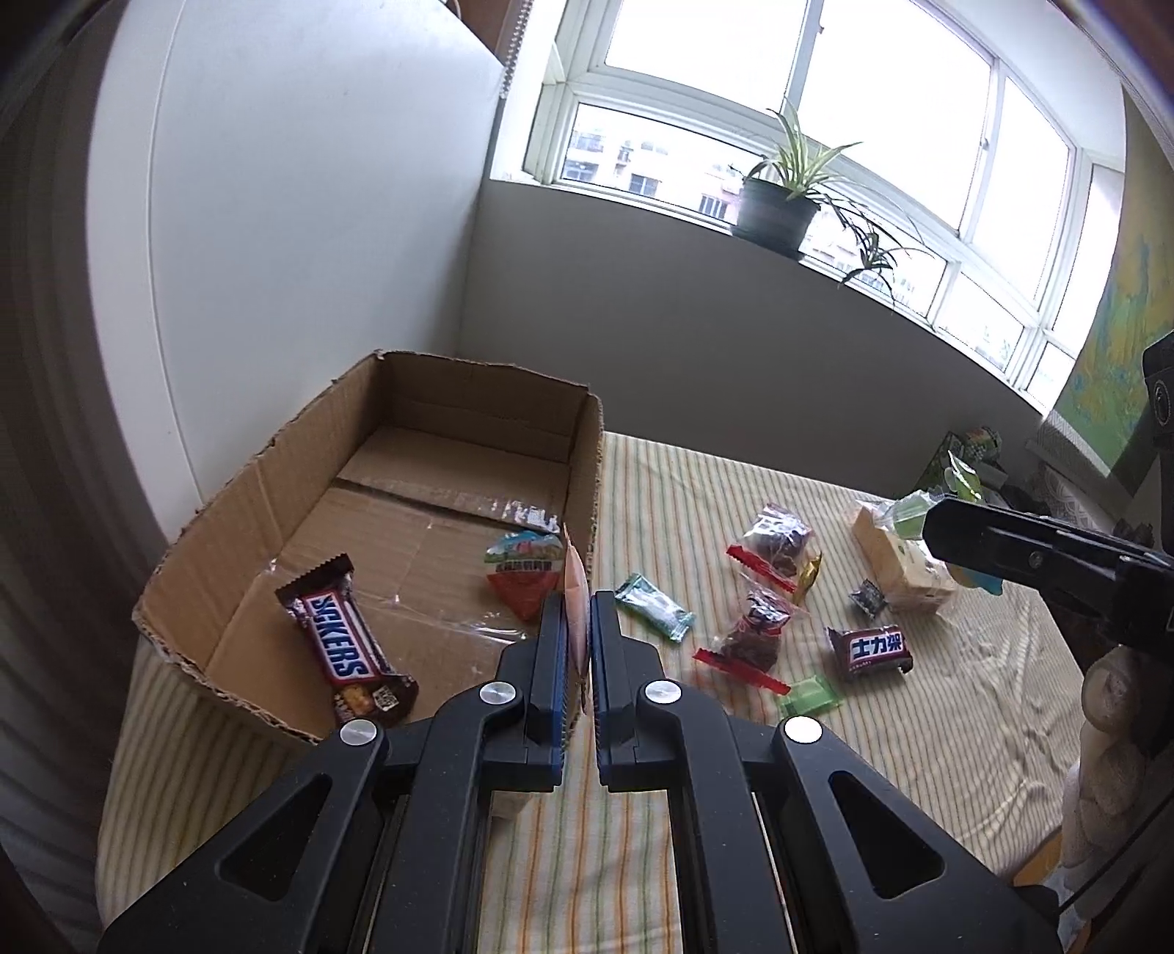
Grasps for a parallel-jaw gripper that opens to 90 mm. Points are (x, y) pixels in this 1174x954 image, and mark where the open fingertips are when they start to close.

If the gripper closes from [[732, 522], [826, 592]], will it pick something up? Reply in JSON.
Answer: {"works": true}

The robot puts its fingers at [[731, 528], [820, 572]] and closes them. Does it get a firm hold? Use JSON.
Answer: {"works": true}

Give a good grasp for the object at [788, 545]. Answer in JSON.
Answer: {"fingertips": [[735, 524], [824, 586]]}

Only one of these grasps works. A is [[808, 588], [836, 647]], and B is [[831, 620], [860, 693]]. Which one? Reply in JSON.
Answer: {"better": "B", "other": "finger_hits_object"}

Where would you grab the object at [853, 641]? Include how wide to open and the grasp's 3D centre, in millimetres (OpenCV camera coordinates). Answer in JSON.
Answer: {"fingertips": [[858, 626], [882, 687]], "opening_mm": 51, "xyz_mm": [195, 112, 241]}

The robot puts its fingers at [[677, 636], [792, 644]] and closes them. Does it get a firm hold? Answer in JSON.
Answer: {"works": true}

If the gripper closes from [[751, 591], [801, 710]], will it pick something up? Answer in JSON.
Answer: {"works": true}

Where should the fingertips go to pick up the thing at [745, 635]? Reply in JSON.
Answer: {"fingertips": [[712, 609], [787, 674]]}

